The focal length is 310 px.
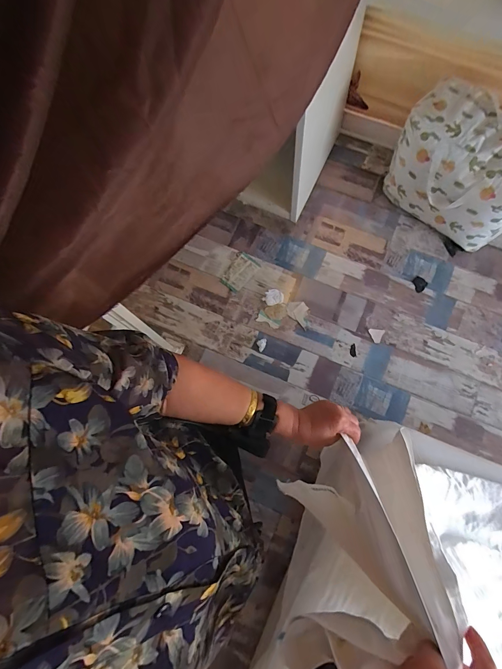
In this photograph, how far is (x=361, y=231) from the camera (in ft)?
5.557

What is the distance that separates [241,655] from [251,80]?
180.9cm

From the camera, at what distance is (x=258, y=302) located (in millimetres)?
1584

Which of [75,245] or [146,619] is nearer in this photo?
[146,619]

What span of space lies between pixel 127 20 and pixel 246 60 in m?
0.264

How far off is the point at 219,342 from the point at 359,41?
145.2 cm

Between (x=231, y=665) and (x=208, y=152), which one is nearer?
(x=208, y=152)

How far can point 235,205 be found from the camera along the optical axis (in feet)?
5.685

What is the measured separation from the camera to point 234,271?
1661mm

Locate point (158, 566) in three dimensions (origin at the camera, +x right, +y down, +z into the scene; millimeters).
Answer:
(-62, 159, 202)

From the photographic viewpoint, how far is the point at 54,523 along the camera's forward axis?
0.173 metres

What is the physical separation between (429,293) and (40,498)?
173.7 centimetres

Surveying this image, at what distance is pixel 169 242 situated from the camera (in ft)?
2.502

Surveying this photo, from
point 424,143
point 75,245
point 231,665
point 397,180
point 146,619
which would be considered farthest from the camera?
point 397,180

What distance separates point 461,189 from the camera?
53.79 inches

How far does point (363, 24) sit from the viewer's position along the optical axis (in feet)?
4.468

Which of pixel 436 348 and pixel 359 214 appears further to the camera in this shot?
pixel 359 214

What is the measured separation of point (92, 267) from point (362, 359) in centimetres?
118.1

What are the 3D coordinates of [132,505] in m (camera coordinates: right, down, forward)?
(-0.081, 0.120, 0.210)

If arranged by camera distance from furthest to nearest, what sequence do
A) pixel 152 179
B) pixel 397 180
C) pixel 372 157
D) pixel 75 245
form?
pixel 372 157
pixel 397 180
pixel 152 179
pixel 75 245

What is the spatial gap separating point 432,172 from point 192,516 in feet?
5.321

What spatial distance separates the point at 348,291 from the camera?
1.582 metres

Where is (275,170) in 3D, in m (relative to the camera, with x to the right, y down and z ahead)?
(0.125, -0.764, 1.550)
